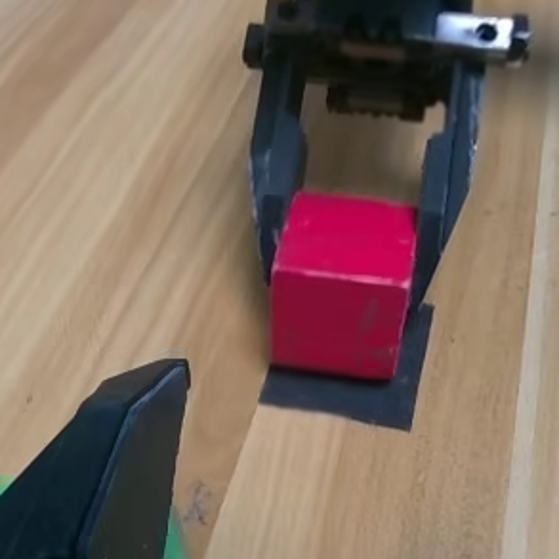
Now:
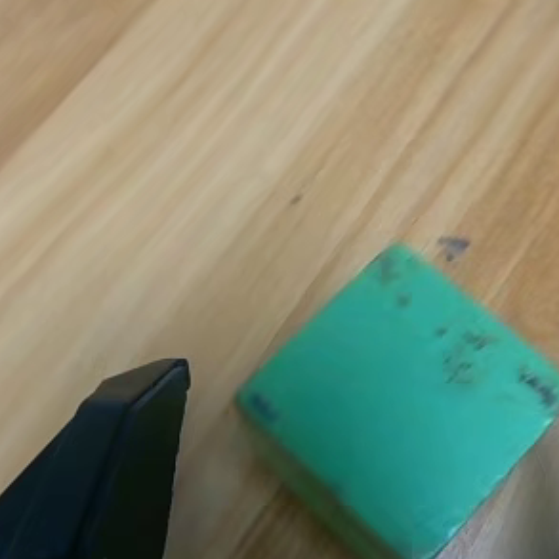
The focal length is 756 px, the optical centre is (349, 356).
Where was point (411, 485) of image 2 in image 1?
hidden
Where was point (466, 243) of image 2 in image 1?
hidden
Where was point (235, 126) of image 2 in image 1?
out of view
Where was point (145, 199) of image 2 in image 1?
out of view
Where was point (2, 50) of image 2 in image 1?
out of view
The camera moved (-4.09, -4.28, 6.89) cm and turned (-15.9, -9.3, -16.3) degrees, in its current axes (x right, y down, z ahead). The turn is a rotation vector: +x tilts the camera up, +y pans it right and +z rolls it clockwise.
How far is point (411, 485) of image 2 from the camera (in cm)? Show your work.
Same point in image 1: hidden, so can't triangulate
Depth ≈ 11.4 cm
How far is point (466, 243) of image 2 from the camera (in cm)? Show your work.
Same point in image 1: hidden, so can't triangulate
Depth ≈ 17.6 cm
